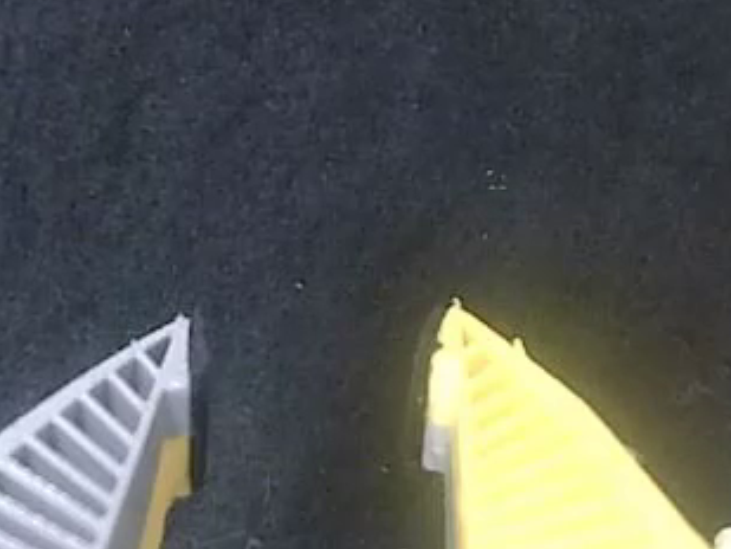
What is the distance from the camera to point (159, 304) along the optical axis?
0.16 metres

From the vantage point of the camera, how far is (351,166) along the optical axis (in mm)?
166

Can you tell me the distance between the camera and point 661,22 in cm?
17.1

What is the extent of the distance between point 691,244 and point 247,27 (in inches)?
3.04

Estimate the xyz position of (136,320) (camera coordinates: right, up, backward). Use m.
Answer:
(-0.035, -0.007, -0.164)

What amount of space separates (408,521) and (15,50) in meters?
0.09

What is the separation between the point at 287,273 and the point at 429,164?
0.03 metres

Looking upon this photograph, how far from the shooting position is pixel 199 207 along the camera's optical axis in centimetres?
16.5

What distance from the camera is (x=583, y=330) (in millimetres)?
169

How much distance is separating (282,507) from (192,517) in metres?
0.01

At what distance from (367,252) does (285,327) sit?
0.02 metres

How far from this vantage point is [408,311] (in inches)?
6.56

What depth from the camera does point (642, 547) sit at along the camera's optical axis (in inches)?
3.76

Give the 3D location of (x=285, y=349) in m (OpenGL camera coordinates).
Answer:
(-0.012, -0.011, -0.165)

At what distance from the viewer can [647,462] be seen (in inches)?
6.67

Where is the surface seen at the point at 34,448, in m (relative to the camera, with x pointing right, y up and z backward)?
(-0.031, -0.016, -0.102)

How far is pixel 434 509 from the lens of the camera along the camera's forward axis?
0.17m

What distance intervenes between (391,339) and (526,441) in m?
0.06
